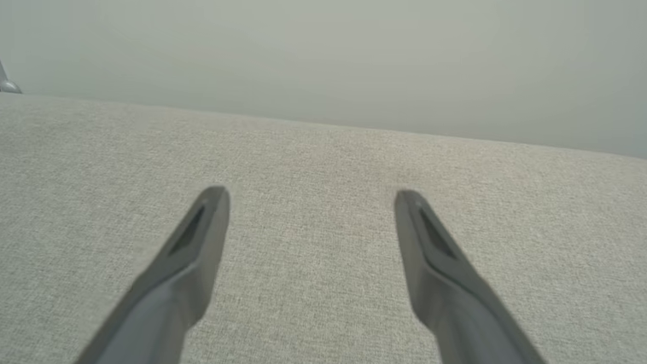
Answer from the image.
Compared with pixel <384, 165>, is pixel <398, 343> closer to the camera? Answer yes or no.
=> Yes
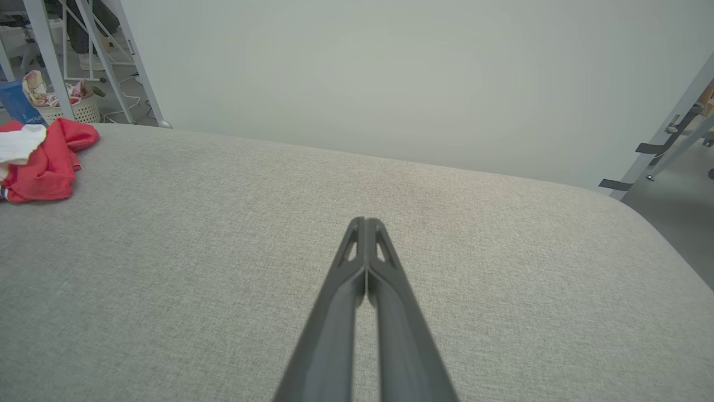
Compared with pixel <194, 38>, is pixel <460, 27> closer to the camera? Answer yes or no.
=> Yes
